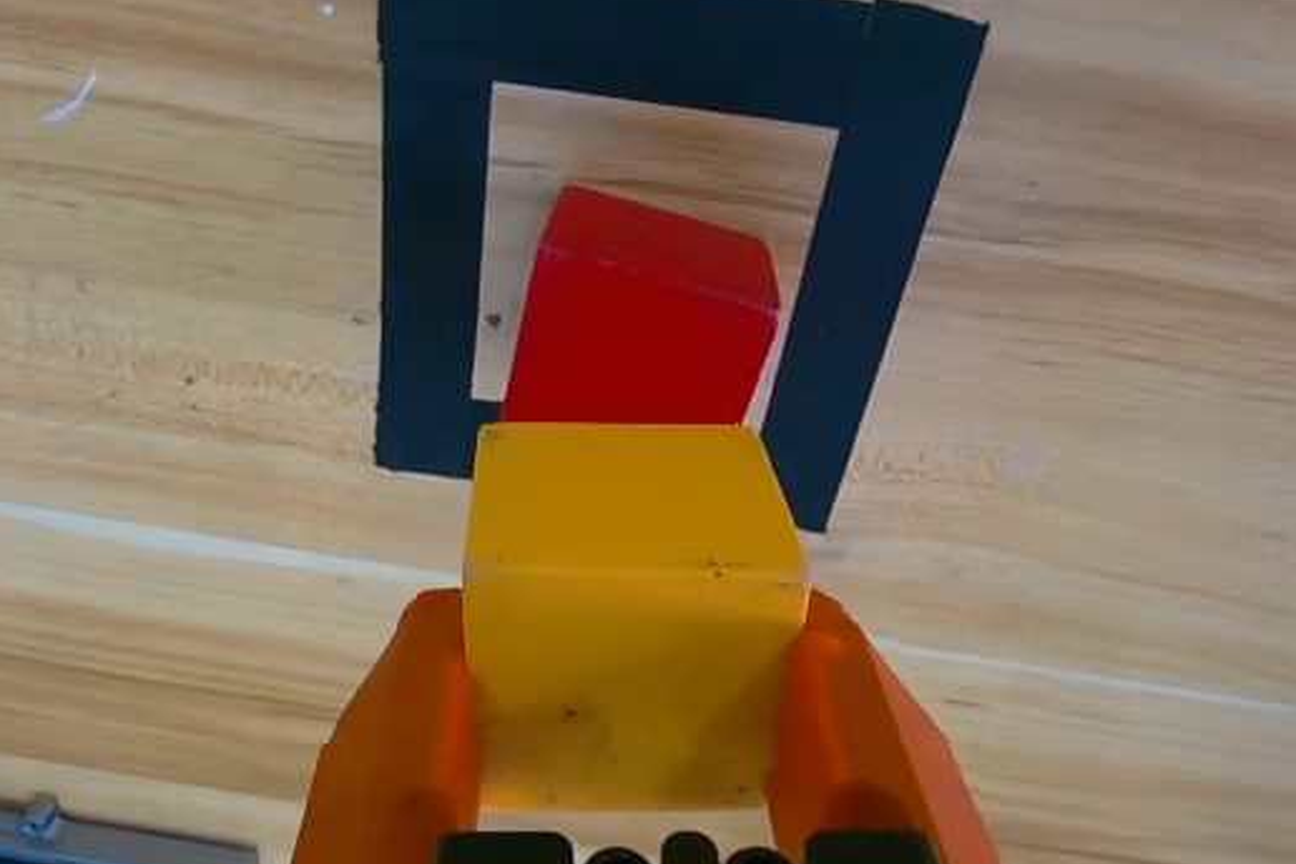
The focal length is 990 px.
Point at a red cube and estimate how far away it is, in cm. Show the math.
Location: (641, 317)
Opposite edges: (527, 299), (769, 353)
Apparent size = sqrt((769 - 527)^2 + (353 - 299)^2) = 248 px
Actual size ≈ 3.9 cm
Distance = focal length * actual size / apparent size = 990 * 3.9 / 248 = 15.6 cm
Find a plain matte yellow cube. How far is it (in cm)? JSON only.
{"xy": [634, 604], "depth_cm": 11.7}
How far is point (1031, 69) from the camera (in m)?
0.165
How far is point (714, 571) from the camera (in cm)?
11.5
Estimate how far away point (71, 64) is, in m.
0.180
